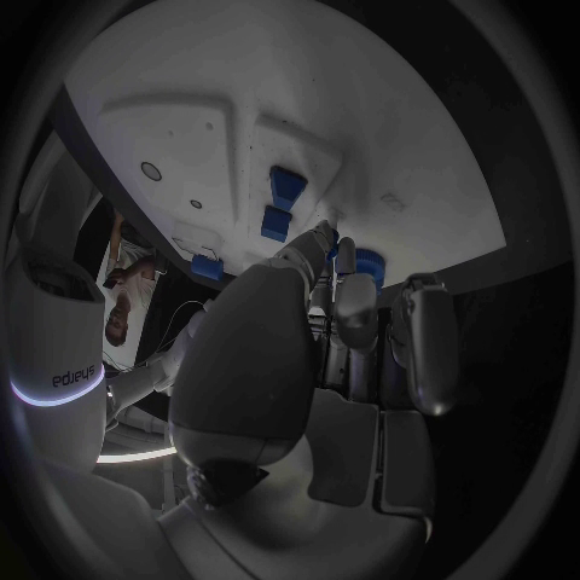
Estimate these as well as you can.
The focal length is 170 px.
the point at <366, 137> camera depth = 6 centimetres.
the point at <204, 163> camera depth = 9 centimetres.
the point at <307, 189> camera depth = 10 centimetres.
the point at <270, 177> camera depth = 10 centimetres.
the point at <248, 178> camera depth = 11 centimetres.
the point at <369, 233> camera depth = 13 centimetres.
